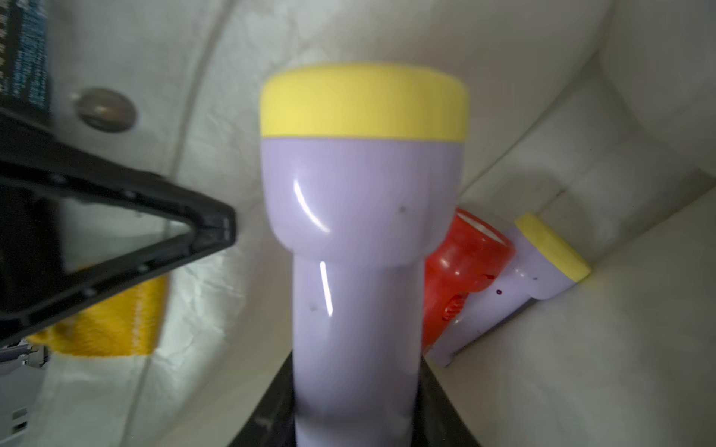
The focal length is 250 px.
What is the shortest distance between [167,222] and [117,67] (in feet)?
0.147

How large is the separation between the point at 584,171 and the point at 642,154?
27 mm

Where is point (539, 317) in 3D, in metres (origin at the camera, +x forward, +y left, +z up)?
(0.161, -0.119, -0.057)

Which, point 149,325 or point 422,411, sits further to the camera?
point 149,325

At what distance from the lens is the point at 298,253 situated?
66mm

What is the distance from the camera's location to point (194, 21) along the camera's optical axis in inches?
2.57

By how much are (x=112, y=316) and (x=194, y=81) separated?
3.58 inches

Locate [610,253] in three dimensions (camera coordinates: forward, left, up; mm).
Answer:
(153, -157, -18)

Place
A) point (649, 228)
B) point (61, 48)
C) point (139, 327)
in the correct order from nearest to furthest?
point (61, 48) < point (139, 327) < point (649, 228)

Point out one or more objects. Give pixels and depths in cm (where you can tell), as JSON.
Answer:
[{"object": "held flashlight", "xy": [360, 232]}, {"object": "red flashlight", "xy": [465, 262], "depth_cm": 14.3}, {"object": "metal snap", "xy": [104, 110], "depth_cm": 6.9}]

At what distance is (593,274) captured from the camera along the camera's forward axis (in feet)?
0.497

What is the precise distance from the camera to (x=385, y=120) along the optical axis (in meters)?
0.052

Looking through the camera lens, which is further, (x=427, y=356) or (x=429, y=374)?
(x=427, y=356)

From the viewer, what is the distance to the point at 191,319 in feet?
0.391

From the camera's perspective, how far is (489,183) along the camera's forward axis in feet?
0.644

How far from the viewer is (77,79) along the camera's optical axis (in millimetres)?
64

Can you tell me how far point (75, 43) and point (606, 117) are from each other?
251mm

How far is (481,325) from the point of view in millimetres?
171
